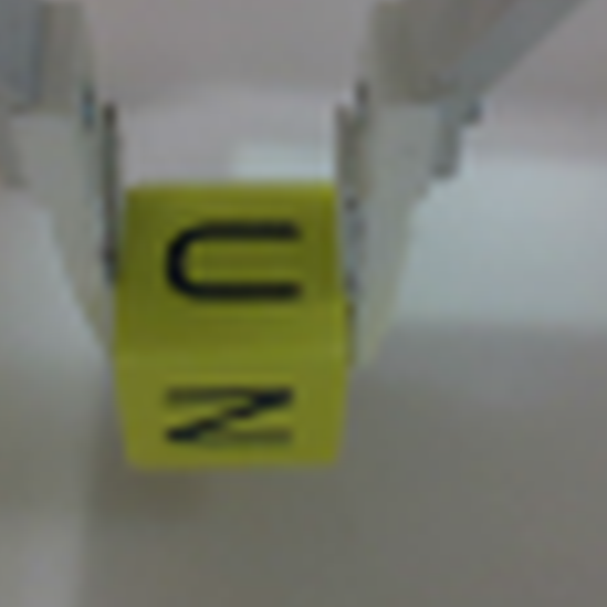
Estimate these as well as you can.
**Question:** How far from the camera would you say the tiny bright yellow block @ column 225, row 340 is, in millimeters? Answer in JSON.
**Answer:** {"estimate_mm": 171}

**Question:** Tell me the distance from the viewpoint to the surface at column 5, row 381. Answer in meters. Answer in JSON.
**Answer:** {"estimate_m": 0.214}

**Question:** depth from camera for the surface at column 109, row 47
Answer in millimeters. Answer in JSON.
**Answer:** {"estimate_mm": 262}

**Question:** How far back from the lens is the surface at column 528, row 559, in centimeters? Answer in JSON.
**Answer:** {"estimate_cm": 19.7}

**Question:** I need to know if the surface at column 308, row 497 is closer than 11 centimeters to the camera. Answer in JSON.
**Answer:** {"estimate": false}

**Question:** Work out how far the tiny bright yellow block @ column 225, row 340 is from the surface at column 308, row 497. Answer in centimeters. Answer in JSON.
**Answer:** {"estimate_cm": 4.6}

